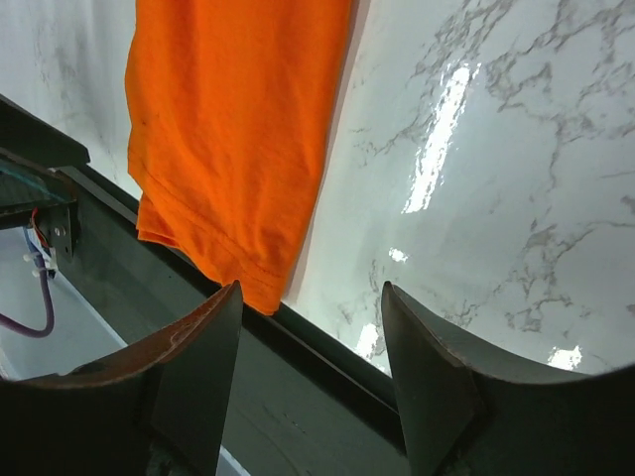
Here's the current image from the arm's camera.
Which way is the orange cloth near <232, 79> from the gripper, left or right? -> Looks like left.
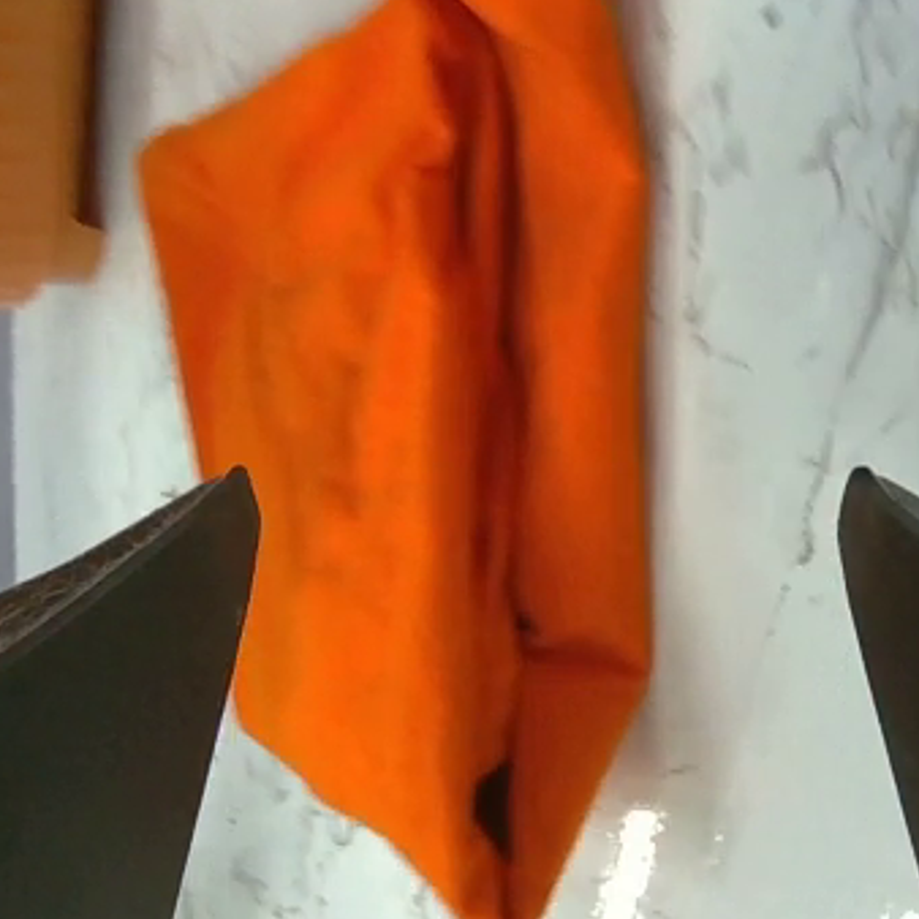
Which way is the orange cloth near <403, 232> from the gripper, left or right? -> Looks like left.
